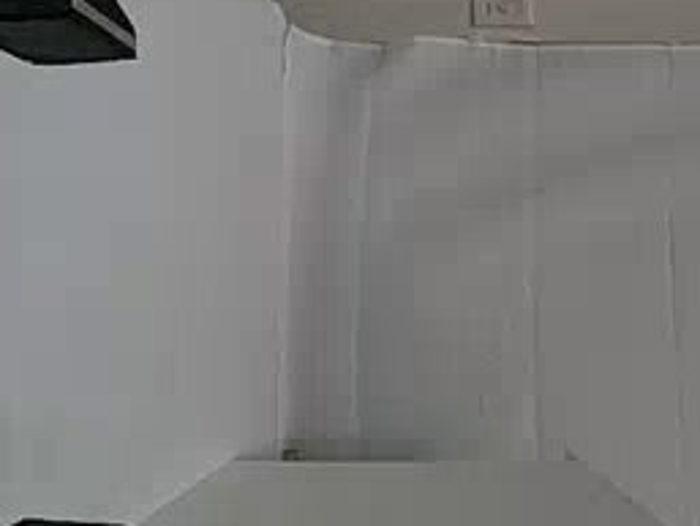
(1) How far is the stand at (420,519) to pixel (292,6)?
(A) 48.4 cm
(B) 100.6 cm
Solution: (B)
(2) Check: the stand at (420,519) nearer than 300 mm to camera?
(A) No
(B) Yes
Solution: (A)
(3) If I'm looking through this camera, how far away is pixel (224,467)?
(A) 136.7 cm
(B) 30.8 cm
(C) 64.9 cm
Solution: (C)
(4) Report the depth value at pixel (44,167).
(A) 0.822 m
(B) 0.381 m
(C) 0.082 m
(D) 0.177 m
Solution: (B)
